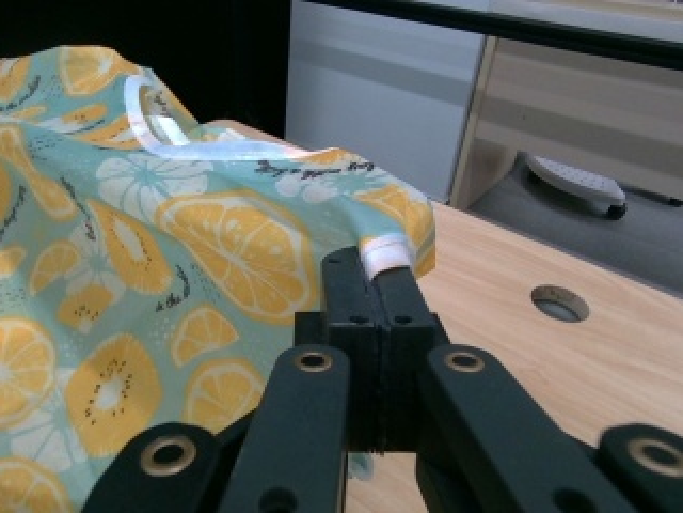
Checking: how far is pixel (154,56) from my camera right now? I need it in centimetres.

approximately 129.9 cm

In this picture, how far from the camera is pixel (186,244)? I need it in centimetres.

approximately 16.8 cm

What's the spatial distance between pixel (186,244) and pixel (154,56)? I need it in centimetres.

approximately 135.2 cm

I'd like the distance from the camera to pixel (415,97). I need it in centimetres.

approximately 148.8 cm

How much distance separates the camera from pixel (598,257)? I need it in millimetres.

approximately 1524 mm

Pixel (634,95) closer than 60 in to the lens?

yes

